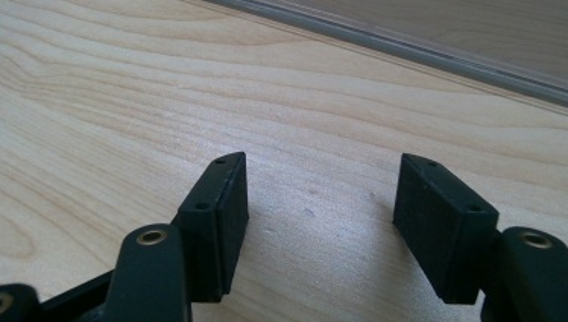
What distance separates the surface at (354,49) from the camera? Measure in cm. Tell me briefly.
Along the camera's viewing axis, the surface at (354,49) is 15.1 cm out.
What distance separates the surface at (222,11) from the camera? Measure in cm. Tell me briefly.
Along the camera's viewing axis, the surface at (222,11) is 16.6 cm out.
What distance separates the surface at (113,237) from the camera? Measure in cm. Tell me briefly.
Along the camera's viewing axis, the surface at (113,237) is 11.1 cm out.
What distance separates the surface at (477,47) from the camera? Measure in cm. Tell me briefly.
Along the camera's viewing axis, the surface at (477,47) is 14.9 cm out.
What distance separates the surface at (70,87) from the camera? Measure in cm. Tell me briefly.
Along the camera's viewing axis, the surface at (70,87) is 14.4 cm out.
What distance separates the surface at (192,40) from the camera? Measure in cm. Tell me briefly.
Along the camera's viewing axis, the surface at (192,40) is 15.6 cm out.
